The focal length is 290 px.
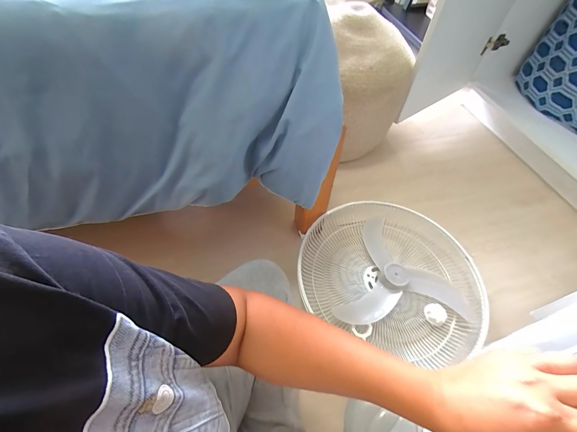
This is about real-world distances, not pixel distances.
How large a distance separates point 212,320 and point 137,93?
0.33m

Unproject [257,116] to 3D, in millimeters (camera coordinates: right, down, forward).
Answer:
(-48, -155, 447)

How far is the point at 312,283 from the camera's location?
68.8cm

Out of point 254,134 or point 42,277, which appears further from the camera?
point 254,134

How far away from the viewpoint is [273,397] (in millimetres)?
531

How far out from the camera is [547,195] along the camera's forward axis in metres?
0.94

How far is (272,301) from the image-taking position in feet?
1.06

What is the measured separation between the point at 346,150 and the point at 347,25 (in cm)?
34.9

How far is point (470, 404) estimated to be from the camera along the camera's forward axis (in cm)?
23.6

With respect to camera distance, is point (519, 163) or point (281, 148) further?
point (519, 163)

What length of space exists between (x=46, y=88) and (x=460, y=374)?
568 millimetres

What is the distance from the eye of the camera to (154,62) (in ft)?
1.23

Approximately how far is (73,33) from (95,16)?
36 mm

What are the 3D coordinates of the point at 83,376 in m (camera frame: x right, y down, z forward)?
(-0.112, 0.088, 0.158)

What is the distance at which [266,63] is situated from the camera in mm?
422

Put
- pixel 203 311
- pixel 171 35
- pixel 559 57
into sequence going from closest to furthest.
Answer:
pixel 203 311, pixel 171 35, pixel 559 57

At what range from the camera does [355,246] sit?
804mm

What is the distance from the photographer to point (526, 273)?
0.79 meters

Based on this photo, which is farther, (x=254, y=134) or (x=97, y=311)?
(x=254, y=134)

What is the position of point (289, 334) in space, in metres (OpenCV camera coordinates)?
(0.001, 0.124, 0.299)

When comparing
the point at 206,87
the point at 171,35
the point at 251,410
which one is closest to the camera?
the point at 171,35

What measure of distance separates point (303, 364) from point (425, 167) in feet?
3.04

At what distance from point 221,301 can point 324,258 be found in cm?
48.0
